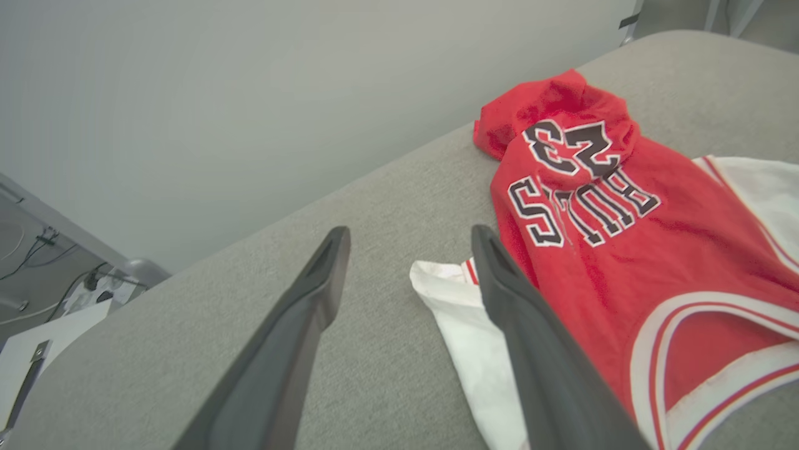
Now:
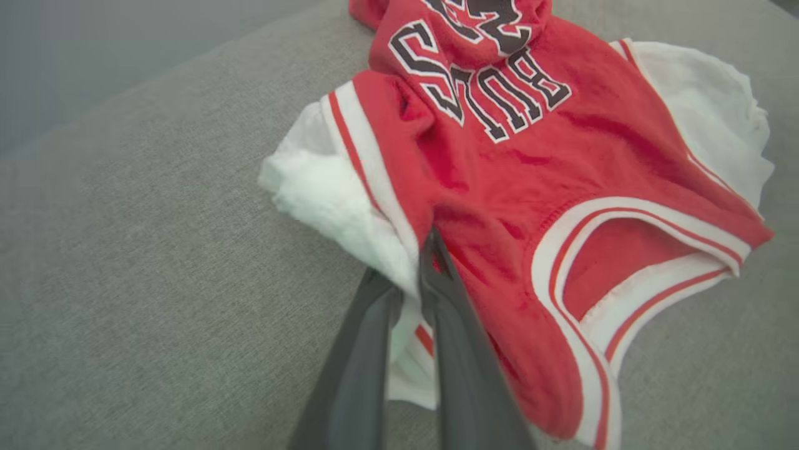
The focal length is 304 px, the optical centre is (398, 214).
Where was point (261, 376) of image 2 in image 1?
[422, 394]
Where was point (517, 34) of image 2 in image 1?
[607, 162]
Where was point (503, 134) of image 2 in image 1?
[599, 239]
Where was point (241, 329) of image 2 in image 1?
[410, 360]
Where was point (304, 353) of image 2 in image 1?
[450, 384]
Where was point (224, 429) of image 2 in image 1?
[398, 426]
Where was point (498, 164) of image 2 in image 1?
[597, 264]
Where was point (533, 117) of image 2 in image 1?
[626, 223]
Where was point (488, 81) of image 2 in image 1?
[586, 194]
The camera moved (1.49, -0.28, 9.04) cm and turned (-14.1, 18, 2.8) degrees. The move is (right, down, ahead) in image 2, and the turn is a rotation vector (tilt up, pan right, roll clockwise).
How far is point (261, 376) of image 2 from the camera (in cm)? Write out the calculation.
Same point in image 1: (422, 394)
Lens distortion: small
Without the rotation = (422, 394) rotated by (14.1, -18, -2.8) degrees = (334, 307)
Disparity in x = 334 - 261 = 73 px
Pixels from centre = 334 - 398 = -64 px
Depth = (focal length * move right - pixels from centre * move ahead) / disparity = (304 * 1.49 - (-64) * 9.04) / 73 = (452.96 - (-578.56)) / 73 = 1031.52 / 73 = 14.1 cm
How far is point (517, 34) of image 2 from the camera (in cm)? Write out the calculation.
Same point in image 1: (607, 162)
Lens distortion: small
Without the rotation = (607, 162) rotated by (14.1, -18, -2.8) degrees = (493, 86)
Disparity in y = 86 - 34 = 52 px
Pixels from centre = 86 - 214 = -128 px
Depth = (focal length * move down - pixels from centre * move ahead) / disparity = (304 * (-0.28) - (-128) * 9.04) / 52 = (-85.12 - (-1157.12)) / 52 = 1072 / 52 = 20.6 cm
